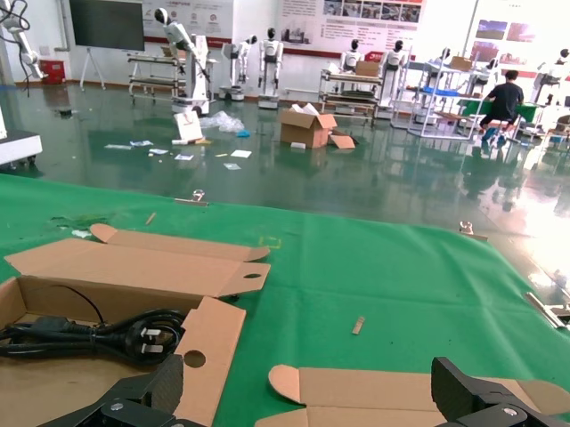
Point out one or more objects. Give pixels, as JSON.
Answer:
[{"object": "cord", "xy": [107, 334]}]

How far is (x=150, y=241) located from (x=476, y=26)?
19.599 ft

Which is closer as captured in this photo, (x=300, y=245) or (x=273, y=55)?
(x=300, y=245)

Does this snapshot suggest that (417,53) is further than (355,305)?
Yes

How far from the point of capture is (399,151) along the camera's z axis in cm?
458.6

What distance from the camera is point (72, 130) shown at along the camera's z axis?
13.186 ft

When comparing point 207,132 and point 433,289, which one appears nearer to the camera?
point 433,289

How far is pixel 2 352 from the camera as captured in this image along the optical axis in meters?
0.348

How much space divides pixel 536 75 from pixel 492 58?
64.4 cm

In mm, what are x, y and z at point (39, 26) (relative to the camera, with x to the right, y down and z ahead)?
(-3787, -2909, 5286)

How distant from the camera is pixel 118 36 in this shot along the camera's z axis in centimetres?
550.8

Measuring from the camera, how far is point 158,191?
111.64 inches

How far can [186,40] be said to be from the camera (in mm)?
4782

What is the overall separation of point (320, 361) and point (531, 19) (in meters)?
6.286

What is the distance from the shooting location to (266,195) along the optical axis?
2.995 meters

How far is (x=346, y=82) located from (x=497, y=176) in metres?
2.612

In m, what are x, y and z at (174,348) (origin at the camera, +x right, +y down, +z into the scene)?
(-0.116, 0.136, 0.356)

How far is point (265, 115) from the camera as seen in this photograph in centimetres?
568.1
